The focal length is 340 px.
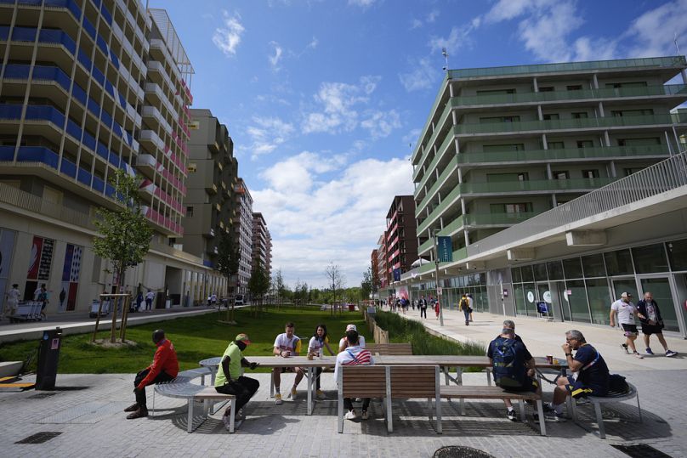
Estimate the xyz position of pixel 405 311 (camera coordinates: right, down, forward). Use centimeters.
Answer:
(754, 1008, 4172)

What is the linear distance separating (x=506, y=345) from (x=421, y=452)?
1.99 m

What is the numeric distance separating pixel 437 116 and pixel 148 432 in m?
45.5

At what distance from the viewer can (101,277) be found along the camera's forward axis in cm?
2622

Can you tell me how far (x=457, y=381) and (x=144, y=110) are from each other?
4081 centimetres

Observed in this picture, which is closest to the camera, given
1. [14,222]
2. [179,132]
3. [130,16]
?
[14,222]

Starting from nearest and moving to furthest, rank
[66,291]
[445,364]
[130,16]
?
[445,364]
[66,291]
[130,16]

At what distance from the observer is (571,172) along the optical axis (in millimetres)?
34688

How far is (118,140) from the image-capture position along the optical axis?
3012 centimetres

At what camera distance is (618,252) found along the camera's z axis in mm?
15570

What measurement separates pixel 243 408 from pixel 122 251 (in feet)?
35.0

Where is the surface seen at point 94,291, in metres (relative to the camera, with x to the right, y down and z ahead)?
(-18.39, 4.59, 25.23)

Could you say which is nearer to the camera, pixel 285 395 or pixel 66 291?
pixel 285 395

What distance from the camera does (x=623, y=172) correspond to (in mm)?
34125

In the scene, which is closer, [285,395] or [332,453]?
[332,453]

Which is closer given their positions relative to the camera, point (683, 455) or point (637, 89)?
point (683, 455)

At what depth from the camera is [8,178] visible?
71.9 ft

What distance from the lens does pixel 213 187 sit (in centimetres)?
5766

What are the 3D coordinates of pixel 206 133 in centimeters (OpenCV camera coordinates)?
(-2345, -1626, 5828)

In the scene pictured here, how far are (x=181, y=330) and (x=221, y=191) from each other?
49340 mm

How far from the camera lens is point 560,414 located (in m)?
5.28

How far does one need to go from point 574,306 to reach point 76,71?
120 ft

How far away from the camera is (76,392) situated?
6863 millimetres
